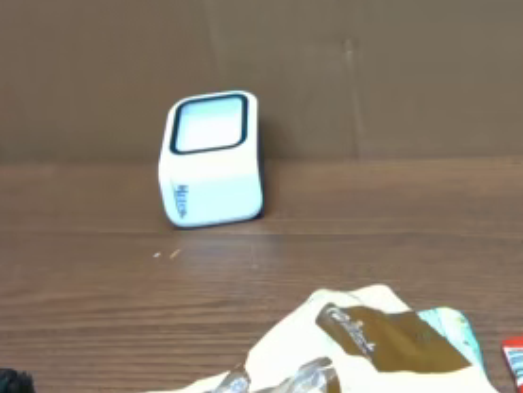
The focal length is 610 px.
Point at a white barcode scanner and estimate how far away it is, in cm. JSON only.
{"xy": [212, 189], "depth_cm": 54.6}
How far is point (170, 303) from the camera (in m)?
0.46
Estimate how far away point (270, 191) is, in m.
0.62
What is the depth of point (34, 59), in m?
0.73
